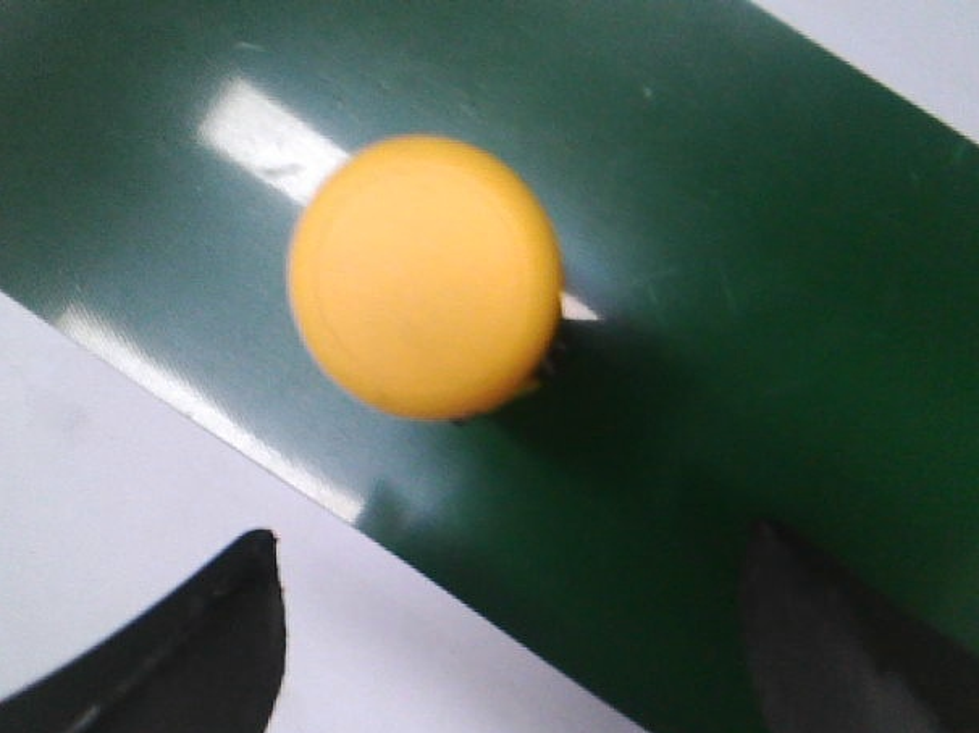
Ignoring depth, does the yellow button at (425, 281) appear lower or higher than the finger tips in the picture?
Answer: Higher.
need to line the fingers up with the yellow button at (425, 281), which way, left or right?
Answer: Left.
